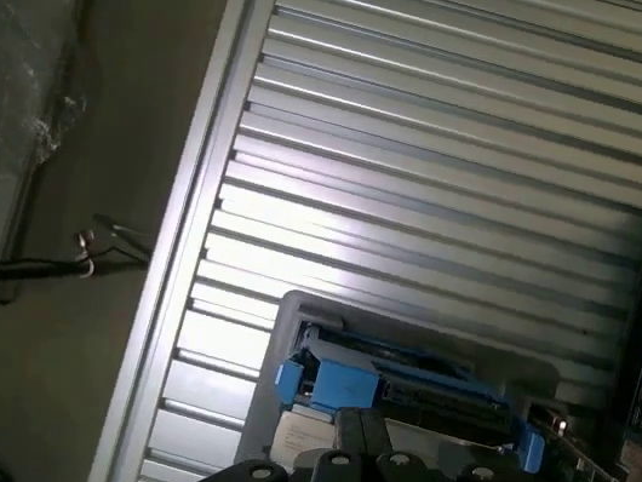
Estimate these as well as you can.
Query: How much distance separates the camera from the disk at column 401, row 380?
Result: ~21.8 centimeters
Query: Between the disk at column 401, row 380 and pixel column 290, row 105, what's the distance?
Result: ~23.8 centimeters
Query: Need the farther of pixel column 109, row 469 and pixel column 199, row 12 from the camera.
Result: pixel column 199, row 12
